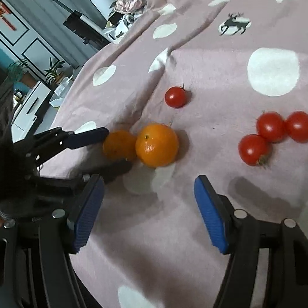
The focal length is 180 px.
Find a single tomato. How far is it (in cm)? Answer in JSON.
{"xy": [175, 97], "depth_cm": 23.0}
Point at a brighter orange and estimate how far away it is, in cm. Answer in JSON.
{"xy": [157, 144], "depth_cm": 17.9}
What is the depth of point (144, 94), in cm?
25.7
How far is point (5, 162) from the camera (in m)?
0.114
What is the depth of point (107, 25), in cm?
70.9
